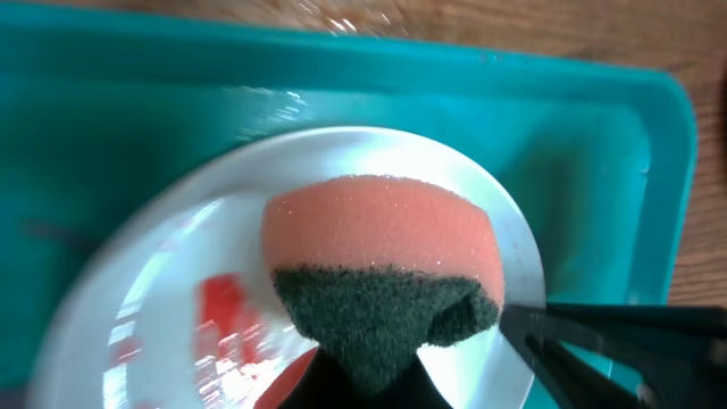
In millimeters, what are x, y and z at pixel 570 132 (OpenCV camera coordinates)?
(100, -36, 179)

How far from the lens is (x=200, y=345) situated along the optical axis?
136mm

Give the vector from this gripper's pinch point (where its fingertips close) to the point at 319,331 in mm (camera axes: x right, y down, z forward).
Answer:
(-8, -10, -26)

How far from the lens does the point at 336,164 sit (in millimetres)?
138

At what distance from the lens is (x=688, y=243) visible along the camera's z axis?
24.1 centimetres

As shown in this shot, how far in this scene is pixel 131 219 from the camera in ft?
0.393

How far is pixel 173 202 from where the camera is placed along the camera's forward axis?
11.8 centimetres

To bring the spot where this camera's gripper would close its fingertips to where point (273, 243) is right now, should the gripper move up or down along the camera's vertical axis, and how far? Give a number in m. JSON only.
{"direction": "up", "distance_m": 0.026}

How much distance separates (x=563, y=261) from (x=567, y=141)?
0.212 ft

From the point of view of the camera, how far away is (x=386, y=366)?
0.065 m

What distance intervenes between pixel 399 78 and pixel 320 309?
0.322 ft

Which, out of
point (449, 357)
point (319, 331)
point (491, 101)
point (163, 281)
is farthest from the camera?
point (449, 357)

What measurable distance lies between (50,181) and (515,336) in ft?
0.623

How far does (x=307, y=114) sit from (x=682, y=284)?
0.910 feet

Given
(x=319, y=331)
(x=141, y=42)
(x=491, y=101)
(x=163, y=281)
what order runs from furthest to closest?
(x=491, y=101) → (x=163, y=281) → (x=141, y=42) → (x=319, y=331)

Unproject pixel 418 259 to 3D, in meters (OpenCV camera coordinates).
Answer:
(0.010, 0.010, 0.072)

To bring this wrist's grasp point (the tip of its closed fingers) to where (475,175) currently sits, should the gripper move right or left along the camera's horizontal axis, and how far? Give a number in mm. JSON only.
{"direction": "right", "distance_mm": 45}

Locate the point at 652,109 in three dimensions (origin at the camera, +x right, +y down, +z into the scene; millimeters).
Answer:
(152, -51, 193)

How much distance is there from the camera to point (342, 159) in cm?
13.8

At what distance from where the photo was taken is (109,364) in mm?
126

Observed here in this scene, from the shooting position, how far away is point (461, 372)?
18.4 cm

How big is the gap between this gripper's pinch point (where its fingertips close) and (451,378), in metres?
0.110

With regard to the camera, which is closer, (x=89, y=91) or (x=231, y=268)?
(x=89, y=91)

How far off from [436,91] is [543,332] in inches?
4.49

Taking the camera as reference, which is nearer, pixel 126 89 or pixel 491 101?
pixel 126 89

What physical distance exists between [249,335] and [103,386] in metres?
0.049

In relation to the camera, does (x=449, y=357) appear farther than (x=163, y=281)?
Yes
